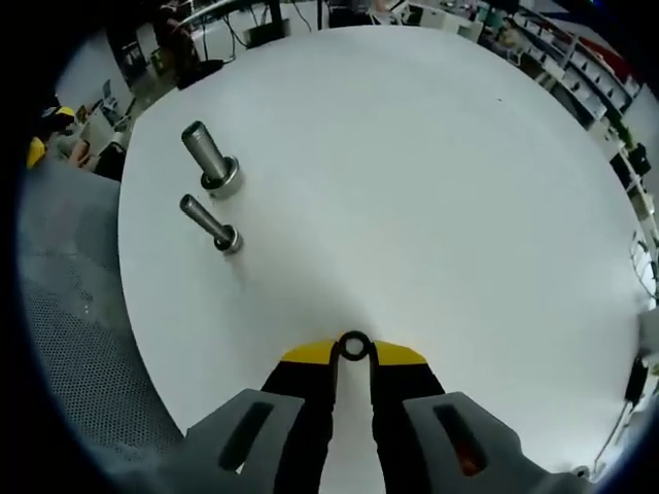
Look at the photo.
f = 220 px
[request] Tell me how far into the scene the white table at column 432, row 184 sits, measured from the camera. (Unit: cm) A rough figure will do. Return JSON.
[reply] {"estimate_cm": 17}
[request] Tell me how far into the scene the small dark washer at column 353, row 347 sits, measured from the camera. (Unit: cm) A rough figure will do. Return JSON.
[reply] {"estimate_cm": 12}
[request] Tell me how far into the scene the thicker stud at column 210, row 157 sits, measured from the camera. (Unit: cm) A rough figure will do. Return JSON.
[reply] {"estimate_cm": 13}
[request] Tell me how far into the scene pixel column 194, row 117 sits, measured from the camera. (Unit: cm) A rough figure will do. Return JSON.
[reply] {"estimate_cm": 22}
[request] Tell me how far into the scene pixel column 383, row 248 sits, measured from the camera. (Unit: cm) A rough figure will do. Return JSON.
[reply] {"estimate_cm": 15}
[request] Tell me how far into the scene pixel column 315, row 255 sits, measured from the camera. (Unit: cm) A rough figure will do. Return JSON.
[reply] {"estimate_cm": 15}
